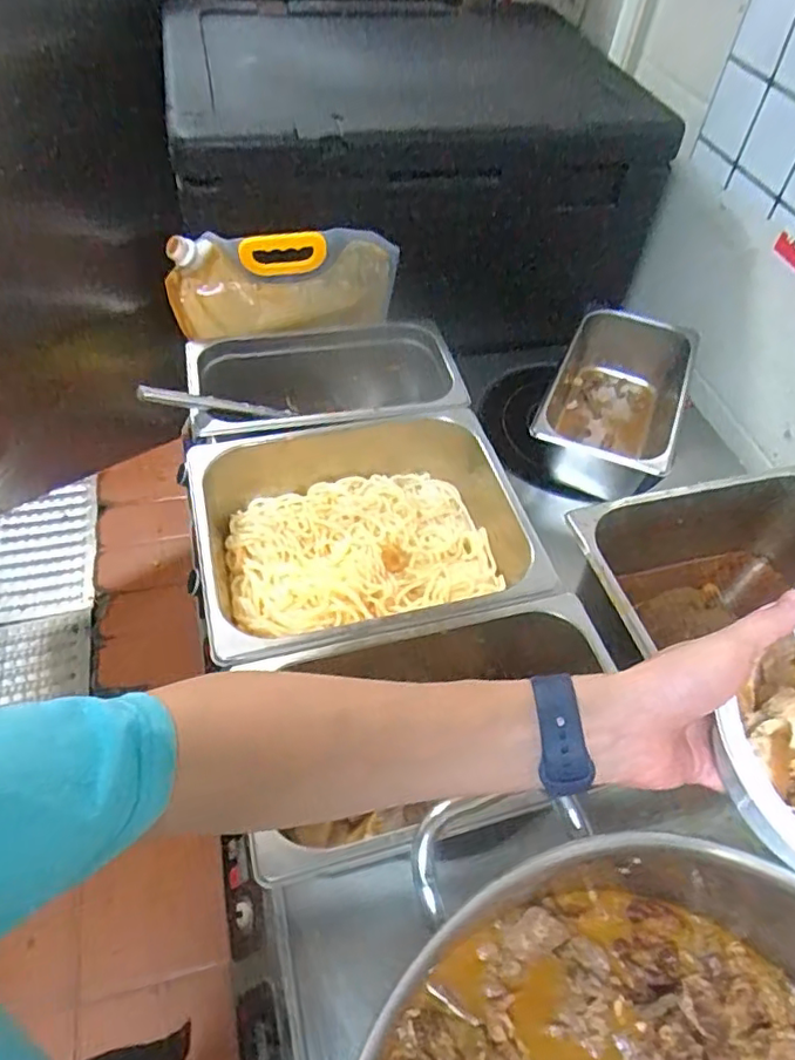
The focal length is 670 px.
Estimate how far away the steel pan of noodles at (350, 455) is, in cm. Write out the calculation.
Edges: (196, 560), (518, 497)
Physical span ≈ 34.5 cm
Span in pixels = √((518 - 196)² + (560 - 497)²) = 328 px
Distance = focal length · physical span / span in pixels = 670 · 34.5 / 328 = 70.5 cm
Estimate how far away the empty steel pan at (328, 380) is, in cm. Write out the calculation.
Edges: (188, 391), (455, 361)
Physical span ≈ 33.8 cm
Span in pixels = √((455 - 188)² + (391 - 361)²) = 269 px
Distance = focal length · physical span / span in pixels = 670 · 33.8 / 269 = 84.2 cm
